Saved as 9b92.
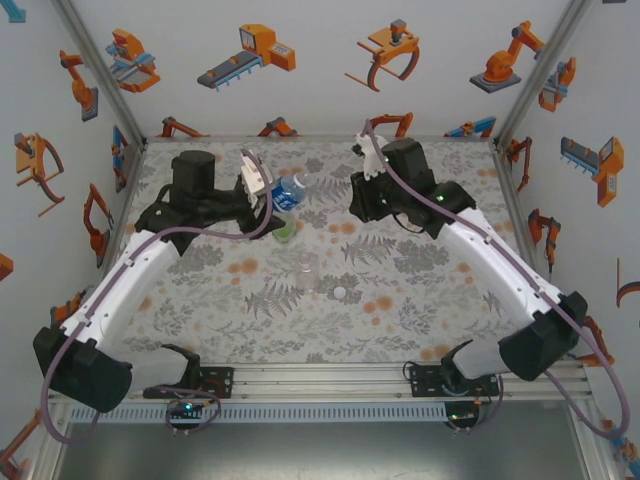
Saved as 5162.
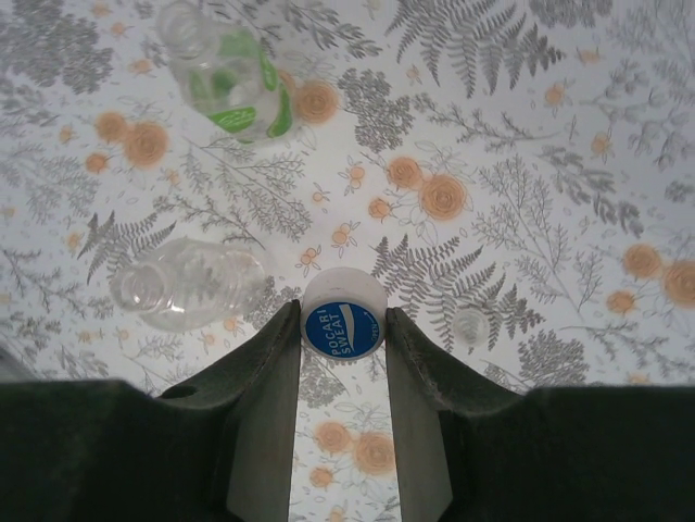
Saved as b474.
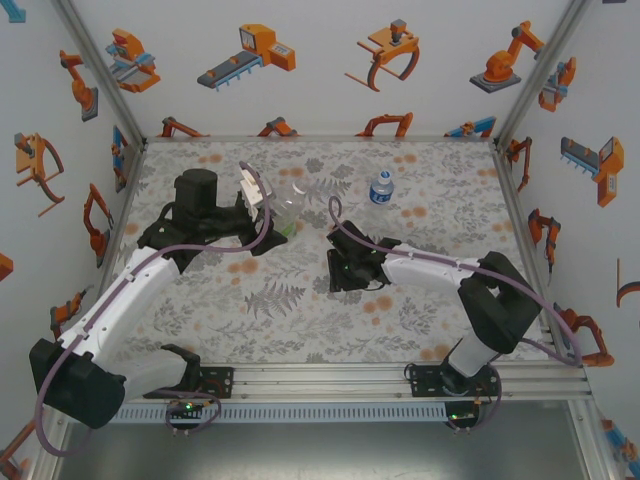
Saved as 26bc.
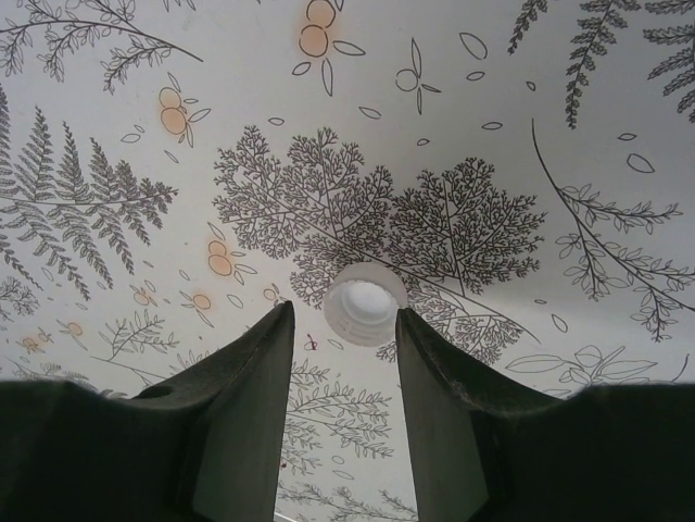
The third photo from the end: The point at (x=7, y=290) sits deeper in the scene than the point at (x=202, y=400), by thirty-seven centimetres.
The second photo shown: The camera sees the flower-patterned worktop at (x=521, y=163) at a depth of thirty-seven centimetres.
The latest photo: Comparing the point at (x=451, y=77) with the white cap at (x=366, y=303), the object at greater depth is the white cap at (x=366, y=303).
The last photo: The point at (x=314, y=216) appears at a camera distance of sixteen centimetres.
